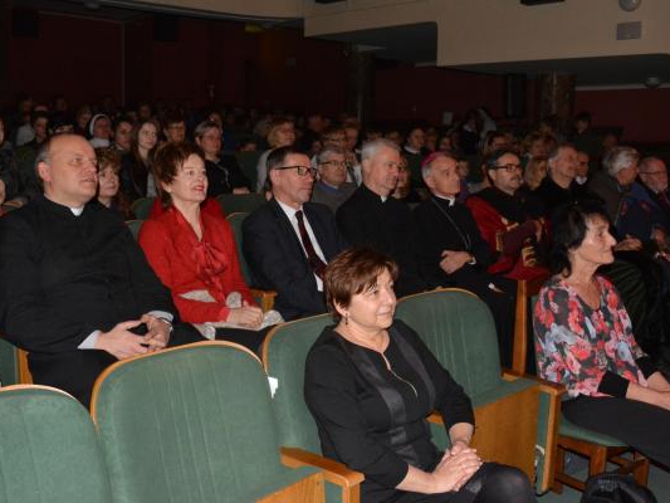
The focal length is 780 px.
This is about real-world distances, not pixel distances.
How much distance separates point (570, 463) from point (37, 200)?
2.27 m

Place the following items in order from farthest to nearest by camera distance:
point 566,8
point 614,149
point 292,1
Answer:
point 292,1 → point 566,8 → point 614,149

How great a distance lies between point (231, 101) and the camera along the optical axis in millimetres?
16022

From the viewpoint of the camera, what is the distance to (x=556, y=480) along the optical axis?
114 inches

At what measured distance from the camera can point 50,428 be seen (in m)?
1.55

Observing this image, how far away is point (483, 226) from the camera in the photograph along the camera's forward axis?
13.5 feet

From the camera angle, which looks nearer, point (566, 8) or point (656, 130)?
point (566, 8)

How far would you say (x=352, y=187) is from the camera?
4.60 m

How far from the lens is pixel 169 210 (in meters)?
3.05

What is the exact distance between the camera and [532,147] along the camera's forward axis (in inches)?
242

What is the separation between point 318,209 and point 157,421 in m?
1.85

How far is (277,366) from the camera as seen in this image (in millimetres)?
2044

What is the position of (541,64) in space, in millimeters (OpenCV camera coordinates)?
(2278, -2063, 8589)

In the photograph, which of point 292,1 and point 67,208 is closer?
point 67,208

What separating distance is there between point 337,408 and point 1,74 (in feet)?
35.8

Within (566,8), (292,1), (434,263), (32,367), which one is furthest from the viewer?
(292,1)

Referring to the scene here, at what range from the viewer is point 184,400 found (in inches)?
70.7

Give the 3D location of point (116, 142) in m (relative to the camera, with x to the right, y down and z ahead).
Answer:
(-1.60, -0.79, 5.73)

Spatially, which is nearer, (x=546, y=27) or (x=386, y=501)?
(x=386, y=501)

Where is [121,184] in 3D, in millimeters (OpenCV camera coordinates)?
(-1204, -379, 4428)

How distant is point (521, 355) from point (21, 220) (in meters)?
2.05

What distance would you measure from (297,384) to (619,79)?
37.0 feet

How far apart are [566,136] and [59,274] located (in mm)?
7341
